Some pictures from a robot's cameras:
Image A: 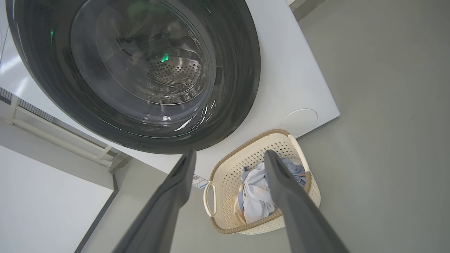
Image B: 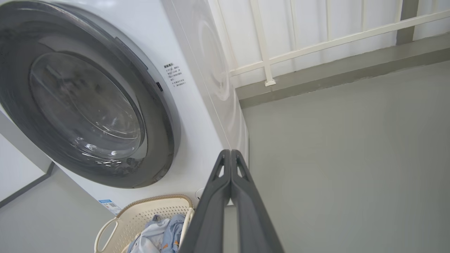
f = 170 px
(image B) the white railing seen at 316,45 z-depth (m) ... 1.0
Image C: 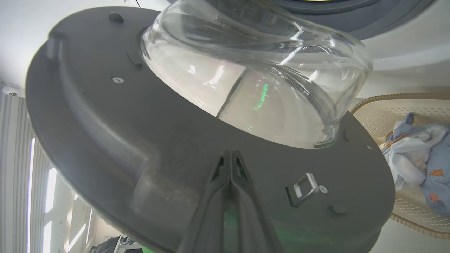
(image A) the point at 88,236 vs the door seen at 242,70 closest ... door seen at 242,70
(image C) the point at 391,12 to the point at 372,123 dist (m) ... 0.3
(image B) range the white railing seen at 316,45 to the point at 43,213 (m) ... 1.8
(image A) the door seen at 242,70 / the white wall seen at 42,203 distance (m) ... 1.8
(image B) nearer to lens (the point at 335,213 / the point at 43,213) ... point at 335,213
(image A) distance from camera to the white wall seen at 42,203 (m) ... 1.3
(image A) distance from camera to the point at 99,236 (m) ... 1.3
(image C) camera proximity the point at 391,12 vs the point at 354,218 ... point at 354,218
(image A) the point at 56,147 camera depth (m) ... 1.5
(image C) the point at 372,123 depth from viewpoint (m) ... 0.4
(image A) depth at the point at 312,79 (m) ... 0.4
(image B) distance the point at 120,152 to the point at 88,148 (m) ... 0.1
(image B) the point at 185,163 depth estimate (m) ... 0.5
